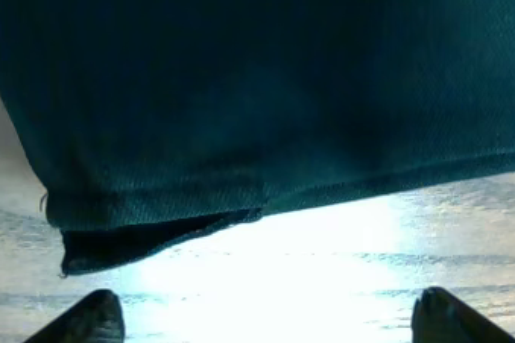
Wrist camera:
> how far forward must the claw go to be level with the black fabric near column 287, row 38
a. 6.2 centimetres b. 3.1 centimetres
b
